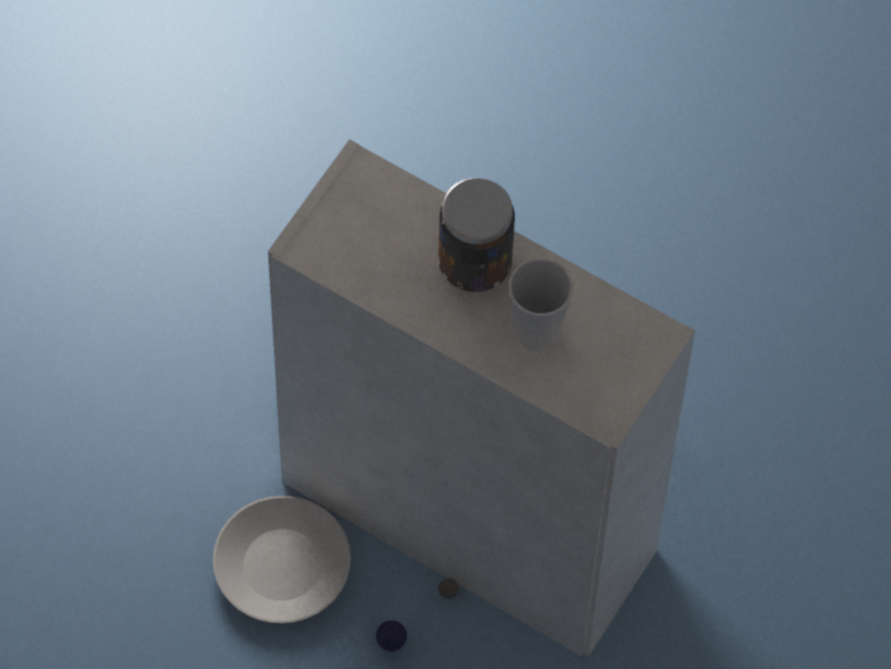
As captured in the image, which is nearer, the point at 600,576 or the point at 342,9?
the point at 600,576

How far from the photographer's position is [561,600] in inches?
177.22

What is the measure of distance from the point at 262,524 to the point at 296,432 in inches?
7.45

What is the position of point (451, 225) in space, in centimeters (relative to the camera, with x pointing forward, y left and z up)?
(401.9, -0.7, 12.1)

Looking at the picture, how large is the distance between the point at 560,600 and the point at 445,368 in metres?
0.499

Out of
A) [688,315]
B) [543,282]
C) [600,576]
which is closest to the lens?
[543,282]

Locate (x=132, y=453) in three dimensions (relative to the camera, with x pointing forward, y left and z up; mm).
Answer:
(4732, 408, -155)

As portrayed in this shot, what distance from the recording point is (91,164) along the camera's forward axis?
16.144ft

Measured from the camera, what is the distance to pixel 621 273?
486.0 cm

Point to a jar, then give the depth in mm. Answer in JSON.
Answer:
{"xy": [476, 235], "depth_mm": 4014}

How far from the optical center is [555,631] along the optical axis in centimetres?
459.7

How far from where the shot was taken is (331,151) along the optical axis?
4.935 meters

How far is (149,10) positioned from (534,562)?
1.065 metres

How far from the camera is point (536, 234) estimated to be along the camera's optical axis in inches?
192.28

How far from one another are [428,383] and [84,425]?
725mm

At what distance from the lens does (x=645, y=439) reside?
4.182 meters

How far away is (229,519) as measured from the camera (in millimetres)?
4666

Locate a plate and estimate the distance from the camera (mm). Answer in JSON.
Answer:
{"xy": [281, 558], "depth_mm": 4665}

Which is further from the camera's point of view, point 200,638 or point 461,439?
point 200,638
